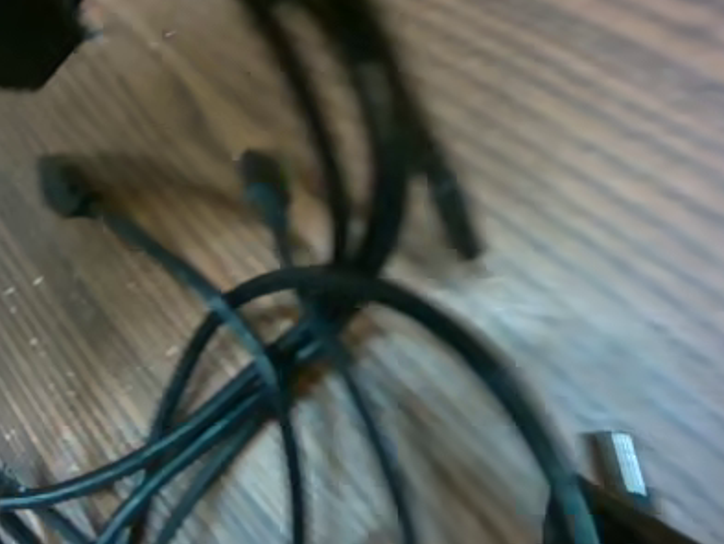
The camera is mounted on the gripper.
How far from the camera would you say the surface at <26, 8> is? about 2.8 inches
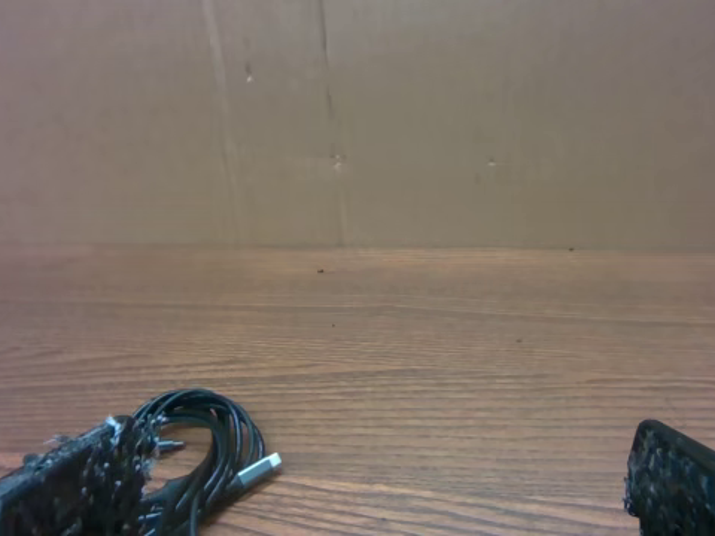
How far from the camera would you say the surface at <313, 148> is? about 24.2 inches
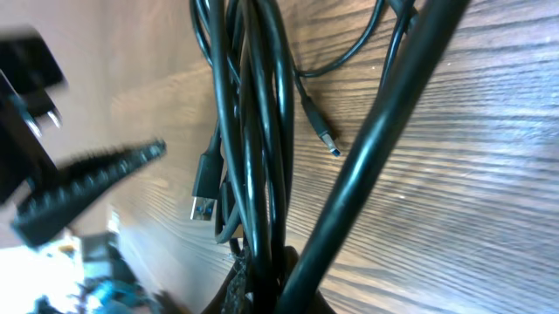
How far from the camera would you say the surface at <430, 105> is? about 5.7 inches
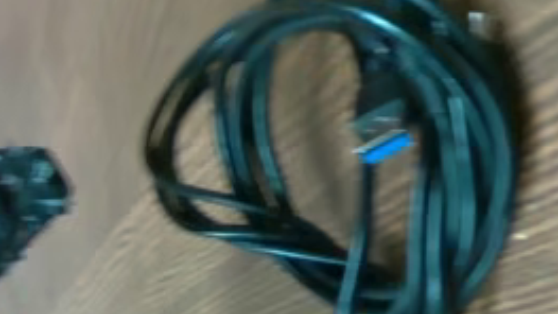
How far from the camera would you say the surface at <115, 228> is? about 19.7 inches
